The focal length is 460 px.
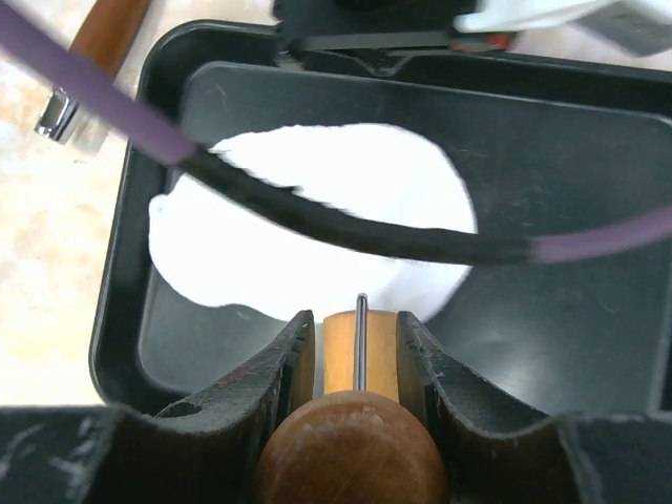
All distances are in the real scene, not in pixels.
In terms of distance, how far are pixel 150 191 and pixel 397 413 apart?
10.49 inches

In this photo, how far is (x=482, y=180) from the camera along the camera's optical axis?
0.267 meters

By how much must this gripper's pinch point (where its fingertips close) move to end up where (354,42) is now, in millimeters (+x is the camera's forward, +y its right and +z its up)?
(24, 0, 101)

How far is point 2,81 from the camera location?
0.323 metres

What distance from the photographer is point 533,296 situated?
25.7 centimetres

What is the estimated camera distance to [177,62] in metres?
0.292

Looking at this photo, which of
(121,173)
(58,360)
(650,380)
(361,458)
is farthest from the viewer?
(58,360)

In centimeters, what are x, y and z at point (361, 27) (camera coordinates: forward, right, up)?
(16.6, 1.0, 8.2)

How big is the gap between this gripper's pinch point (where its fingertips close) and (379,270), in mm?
119

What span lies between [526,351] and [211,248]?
0.199m

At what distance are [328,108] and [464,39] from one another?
0.468 ft

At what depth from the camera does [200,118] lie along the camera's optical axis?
0.981ft

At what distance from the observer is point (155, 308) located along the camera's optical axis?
29.4 centimetres

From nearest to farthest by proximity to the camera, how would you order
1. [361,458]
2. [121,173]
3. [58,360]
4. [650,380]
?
[361,458], [650,380], [121,173], [58,360]

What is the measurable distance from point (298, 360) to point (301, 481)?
36mm

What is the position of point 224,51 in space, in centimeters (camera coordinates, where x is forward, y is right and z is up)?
(29.0, -6.9, 12.5)

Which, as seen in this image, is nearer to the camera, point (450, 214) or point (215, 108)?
point (450, 214)

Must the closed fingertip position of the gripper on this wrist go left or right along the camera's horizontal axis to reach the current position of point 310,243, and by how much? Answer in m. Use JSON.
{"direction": "left", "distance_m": 0.022}

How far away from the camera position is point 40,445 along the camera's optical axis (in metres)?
0.034

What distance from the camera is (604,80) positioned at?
0.779 ft

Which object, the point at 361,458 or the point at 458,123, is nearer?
the point at 361,458

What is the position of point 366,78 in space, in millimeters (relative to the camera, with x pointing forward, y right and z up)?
(282, 20, 108)

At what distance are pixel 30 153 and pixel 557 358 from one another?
0.360 meters

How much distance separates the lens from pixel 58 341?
305mm

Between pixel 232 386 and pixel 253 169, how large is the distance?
0.219 m

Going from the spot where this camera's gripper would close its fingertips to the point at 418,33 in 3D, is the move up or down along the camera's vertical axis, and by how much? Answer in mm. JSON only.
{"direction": "up", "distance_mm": 98}

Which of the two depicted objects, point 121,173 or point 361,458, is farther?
point 121,173
